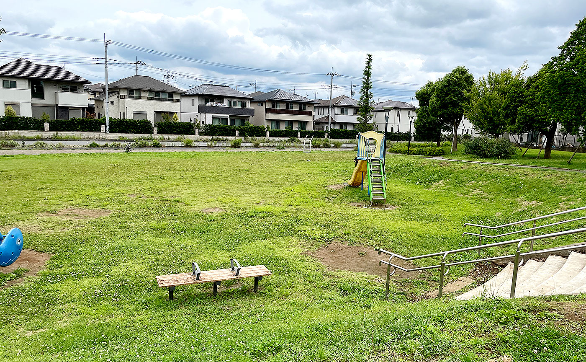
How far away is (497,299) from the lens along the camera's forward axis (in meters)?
5.52

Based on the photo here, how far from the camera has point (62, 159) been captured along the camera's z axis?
27234 millimetres

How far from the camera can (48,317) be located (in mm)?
6324

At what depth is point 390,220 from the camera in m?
13.6

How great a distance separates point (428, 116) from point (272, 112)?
33.5 m

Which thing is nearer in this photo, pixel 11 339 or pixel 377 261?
pixel 11 339

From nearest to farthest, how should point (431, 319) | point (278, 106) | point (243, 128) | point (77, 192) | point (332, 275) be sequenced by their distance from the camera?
1. point (431, 319)
2. point (332, 275)
3. point (77, 192)
4. point (243, 128)
5. point (278, 106)

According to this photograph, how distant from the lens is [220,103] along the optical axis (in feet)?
209

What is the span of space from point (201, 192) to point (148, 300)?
423 inches

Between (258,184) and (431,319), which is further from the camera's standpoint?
(258,184)

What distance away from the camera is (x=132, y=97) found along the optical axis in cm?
5572

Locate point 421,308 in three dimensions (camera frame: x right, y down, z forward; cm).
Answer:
(194, 192, 591)

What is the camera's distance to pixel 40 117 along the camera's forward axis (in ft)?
160

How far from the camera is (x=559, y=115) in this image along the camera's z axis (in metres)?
20.1

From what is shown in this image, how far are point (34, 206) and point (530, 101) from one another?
92.7 feet

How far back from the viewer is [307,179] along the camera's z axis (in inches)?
873

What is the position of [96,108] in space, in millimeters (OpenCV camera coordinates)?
(-31297, -11474, 62281)

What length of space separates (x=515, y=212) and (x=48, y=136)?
43917mm

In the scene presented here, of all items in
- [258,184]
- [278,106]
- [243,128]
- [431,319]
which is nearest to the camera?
[431,319]

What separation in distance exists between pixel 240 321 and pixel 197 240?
4879 mm

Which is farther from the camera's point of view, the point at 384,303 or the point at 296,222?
the point at 296,222

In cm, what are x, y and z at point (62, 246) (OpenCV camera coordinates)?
(-578, 164, 982)

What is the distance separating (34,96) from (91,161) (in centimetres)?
2854
